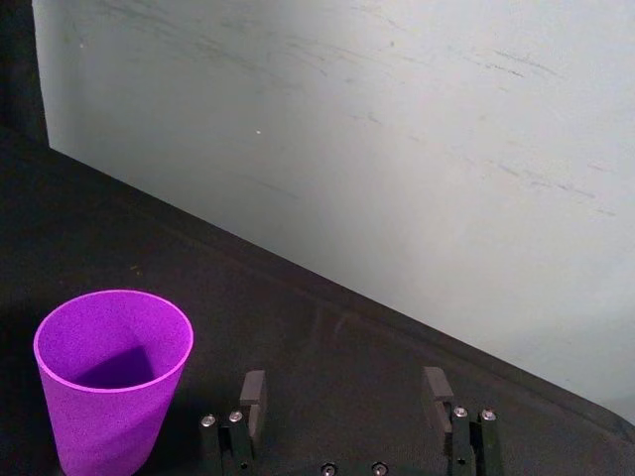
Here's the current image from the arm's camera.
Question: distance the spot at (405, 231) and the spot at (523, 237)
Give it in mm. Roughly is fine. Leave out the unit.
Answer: 187

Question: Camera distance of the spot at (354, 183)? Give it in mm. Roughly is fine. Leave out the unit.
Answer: 681

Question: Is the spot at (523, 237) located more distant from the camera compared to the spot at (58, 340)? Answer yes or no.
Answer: Yes.

